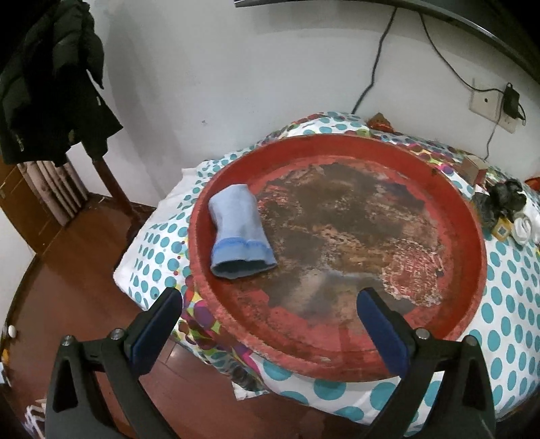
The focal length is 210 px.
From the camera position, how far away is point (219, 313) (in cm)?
12.9

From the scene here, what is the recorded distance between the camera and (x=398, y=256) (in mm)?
179

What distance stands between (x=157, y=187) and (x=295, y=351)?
1.068 m

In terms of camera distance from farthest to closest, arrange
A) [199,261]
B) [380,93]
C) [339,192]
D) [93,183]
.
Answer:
[93,183], [380,93], [339,192], [199,261]

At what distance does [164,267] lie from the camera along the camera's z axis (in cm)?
35.0

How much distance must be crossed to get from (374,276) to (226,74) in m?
0.563

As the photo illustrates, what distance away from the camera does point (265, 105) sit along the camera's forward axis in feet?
1.555

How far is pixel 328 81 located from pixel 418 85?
21.2 centimetres

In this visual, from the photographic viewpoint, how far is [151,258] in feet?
1.200

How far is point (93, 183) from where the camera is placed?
4.554ft

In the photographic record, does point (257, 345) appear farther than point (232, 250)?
No

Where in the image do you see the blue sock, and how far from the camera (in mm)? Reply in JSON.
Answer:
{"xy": [238, 231], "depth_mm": 174}

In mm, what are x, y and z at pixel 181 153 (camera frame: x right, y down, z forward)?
(-337, -293, 715)

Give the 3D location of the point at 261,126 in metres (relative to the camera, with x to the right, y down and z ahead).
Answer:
(-0.022, -0.284, 0.527)

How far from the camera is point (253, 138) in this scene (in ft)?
1.857

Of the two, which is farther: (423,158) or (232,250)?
(423,158)

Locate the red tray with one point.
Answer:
(473,243)

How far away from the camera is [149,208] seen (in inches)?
46.56

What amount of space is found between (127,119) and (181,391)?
45.12 inches
